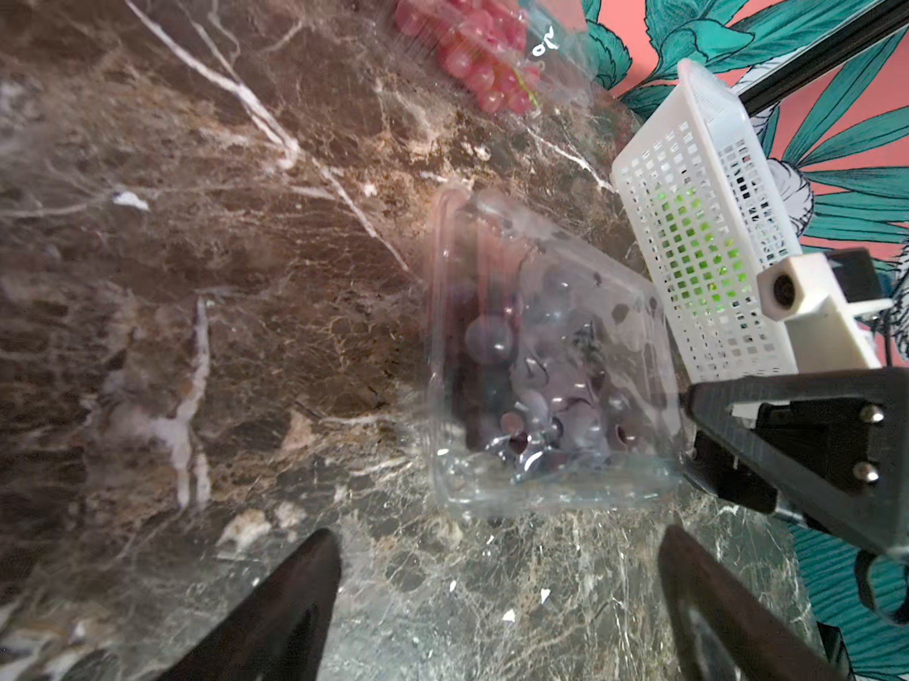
how far till the fingertips are even with the white perforated basket at (709, 247)
(in millimetres) Leave out the unit.
279
Exercise: find the lateral displacement from the fingertips to the white perforated basket at (709, 247). (in millimetres)
right by 195
